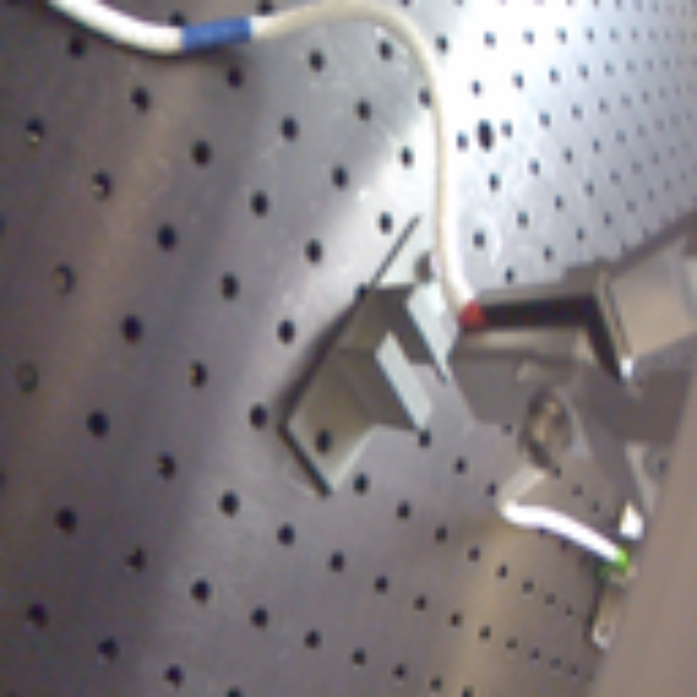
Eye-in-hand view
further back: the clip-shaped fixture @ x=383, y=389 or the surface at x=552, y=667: The surface at x=552, y=667.
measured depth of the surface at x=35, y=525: 15cm.
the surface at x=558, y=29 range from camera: 30cm.
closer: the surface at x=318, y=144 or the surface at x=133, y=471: The surface at x=133, y=471.
